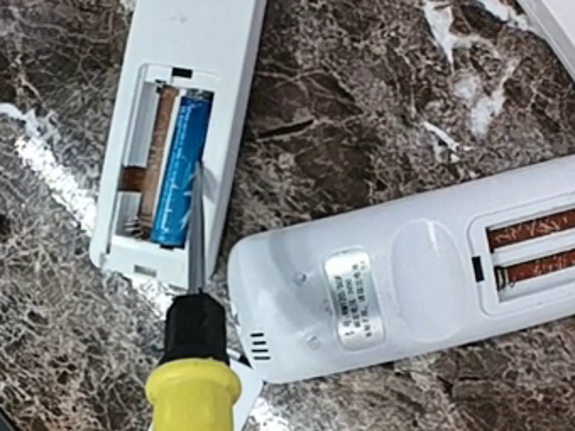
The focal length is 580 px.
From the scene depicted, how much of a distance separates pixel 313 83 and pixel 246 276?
0.062m

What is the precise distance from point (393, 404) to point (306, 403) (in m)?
0.028

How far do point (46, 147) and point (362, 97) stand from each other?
105 mm

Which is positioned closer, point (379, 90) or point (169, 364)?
point (169, 364)

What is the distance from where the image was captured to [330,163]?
0.174 m

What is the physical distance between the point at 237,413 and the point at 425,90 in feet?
0.381

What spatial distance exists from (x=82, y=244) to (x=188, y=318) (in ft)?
0.266

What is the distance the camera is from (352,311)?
15.4cm

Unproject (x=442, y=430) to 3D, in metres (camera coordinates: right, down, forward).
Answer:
(0.052, 0.068, 0.175)

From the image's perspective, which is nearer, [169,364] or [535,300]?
[169,364]

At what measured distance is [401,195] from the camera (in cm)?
17.3

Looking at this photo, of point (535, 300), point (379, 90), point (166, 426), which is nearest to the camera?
point (166, 426)

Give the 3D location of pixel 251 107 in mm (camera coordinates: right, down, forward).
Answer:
(-11, -33, 176)

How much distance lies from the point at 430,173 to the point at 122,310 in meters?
0.107

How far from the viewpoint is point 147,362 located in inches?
7.18

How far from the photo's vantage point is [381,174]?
0.569ft

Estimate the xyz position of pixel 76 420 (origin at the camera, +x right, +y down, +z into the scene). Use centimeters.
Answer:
(-7.3, 7.3, 18.6)

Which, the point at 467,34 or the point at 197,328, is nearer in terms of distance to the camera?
the point at 197,328

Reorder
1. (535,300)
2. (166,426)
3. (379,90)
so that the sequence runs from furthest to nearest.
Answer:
(379,90)
(535,300)
(166,426)

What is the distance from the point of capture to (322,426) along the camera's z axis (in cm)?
17.9

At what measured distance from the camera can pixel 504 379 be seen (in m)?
0.173

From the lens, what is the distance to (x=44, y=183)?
7.18 inches

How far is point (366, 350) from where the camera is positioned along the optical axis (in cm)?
15.7
